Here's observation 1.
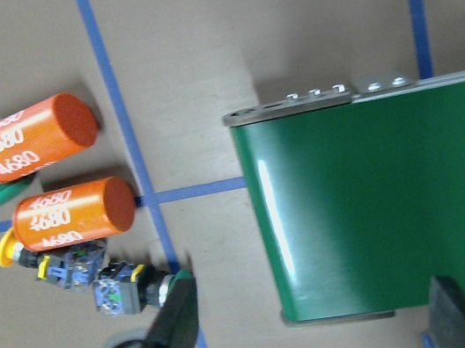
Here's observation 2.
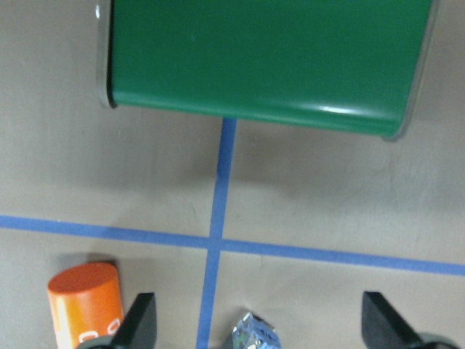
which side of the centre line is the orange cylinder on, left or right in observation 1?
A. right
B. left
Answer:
B. left
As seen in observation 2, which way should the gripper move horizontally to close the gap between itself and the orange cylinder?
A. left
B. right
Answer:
A. left
